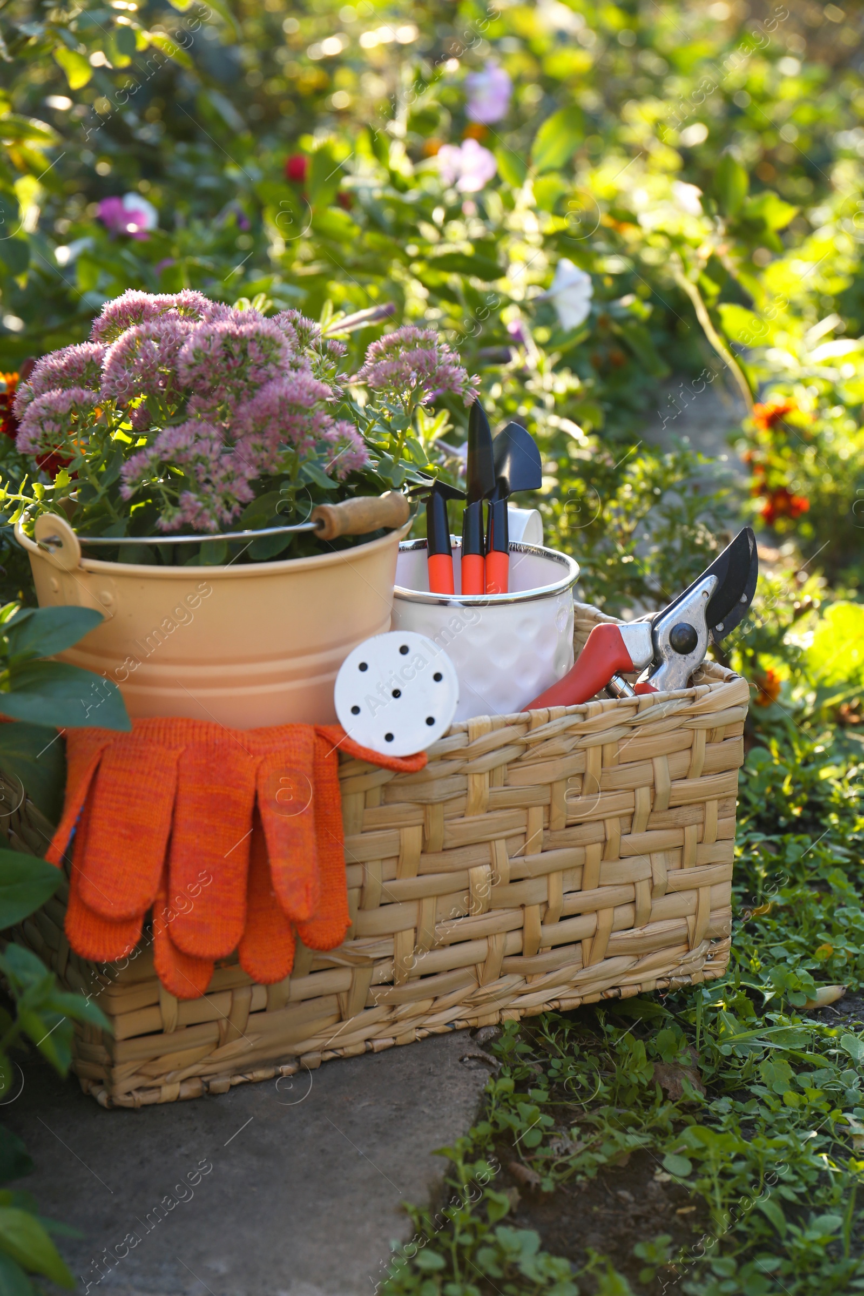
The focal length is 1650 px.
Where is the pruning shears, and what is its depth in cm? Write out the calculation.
Location: (663, 635)
Edges: (526, 708), (757, 571)
Size in the image = sqrt((757 - 526)^2 + (708 - 571)^2) = 269 px
Physical size ≈ 16.7 cm
Depth = focal length * physical size / size in the image = 1650 * 16.7 / 269 = 102.4 cm
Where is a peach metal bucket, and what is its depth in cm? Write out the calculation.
Location: (225, 629)
Edges: (39, 606), (389, 625)
Size in the image = sqrt((389 - 39)^2 + (625 - 606)^2) = 351 px
Physical size ≈ 19.4 cm
Depth = focal length * physical size / size in the image = 1650 * 19.4 / 351 = 91.2 cm
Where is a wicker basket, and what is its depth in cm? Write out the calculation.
Location: (466, 896)
Edges: (78, 1072), (741, 761)
Size in the image = sqrt((741 - 78)^2 + (1072 - 761)^2) = 732 px
Physical size ≈ 43.6 cm
Depth = focal length * physical size / size in the image = 1650 * 43.6 / 732 = 98.3 cm
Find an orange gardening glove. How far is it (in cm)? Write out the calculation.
Location: (211, 841)
Edges: (206, 958), (219, 727)
Size in the image = sqrt((219 - 206)^2 + (958 - 727)^2) = 231 px
Physical size ≈ 12.5 cm
Depth = focal length * physical size / size in the image = 1650 * 12.5 / 231 = 89.3 cm
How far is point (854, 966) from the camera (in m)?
1.154
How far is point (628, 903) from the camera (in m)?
1.022
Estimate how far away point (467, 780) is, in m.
0.955
